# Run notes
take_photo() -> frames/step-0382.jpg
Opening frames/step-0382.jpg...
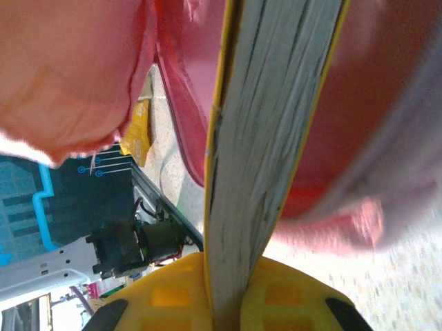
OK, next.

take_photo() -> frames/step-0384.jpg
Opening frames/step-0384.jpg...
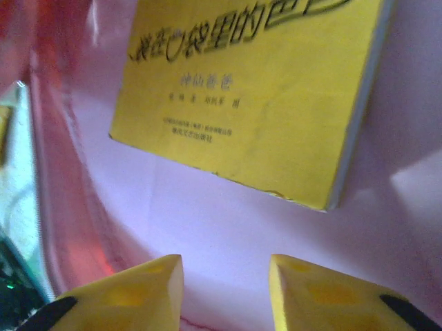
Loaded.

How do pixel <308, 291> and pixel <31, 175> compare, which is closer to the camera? pixel <308, 291>
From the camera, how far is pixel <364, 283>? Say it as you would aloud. seven centimetres
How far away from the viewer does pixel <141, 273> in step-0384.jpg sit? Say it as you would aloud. eight centimetres
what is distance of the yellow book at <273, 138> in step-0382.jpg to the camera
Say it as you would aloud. six centimetres
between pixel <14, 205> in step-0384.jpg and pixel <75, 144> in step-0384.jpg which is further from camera pixel <14, 205> in step-0384.jpg
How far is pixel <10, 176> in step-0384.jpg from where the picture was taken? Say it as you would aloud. thirty-nine centimetres
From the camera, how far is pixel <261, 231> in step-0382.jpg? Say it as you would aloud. seven centimetres
